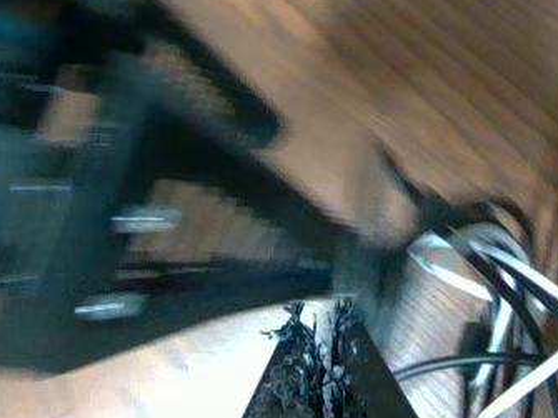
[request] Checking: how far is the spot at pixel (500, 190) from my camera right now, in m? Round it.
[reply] 0.26 meters
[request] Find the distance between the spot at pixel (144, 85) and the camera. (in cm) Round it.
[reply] 10 centimeters
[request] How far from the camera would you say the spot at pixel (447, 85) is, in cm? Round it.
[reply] 28 centimeters
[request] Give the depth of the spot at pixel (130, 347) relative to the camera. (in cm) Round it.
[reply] 12 centimeters
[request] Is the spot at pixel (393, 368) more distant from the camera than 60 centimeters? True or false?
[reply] False
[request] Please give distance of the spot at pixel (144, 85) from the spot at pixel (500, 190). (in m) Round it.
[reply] 0.21 meters
